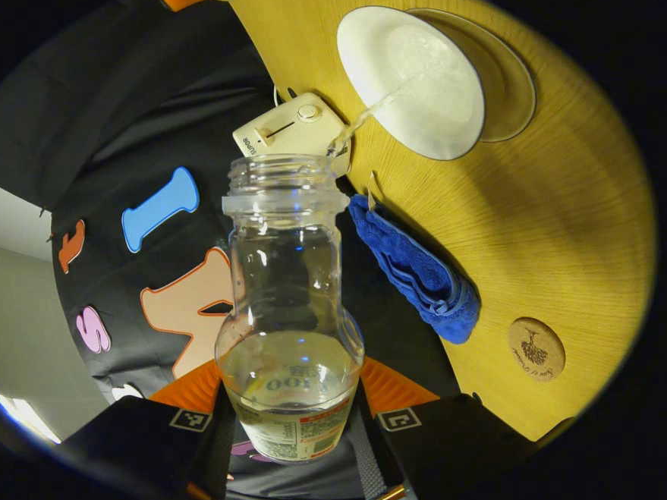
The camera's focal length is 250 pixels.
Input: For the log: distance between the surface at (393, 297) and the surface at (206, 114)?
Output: The Euclidean distance from the surface at (393, 297) to the surface at (206, 114) measures 661 millimetres.
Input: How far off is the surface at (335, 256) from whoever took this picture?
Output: From the viewpoint of this photo, the surface at (335, 256) is 89 millimetres away.
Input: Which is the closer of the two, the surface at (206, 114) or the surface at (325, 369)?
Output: Of the surface at (325, 369) and the surface at (206, 114), the one nearer the lens is the surface at (325, 369).
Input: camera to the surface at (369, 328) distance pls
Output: From the viewpoint of this photo, the surface at (369, 328) is 463 millimetres away.
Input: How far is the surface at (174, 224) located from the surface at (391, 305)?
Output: The surface at (174, 224) and the surface at (391, 305) sit about 532 millimetres from each other.
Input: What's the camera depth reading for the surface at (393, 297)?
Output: From the viewpoint of this photo, the surface at (393, 297) is 478 millimetres away.
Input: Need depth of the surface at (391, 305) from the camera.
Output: Looking through the camera, the surface at (391, 305) is about 474 millimetres away.
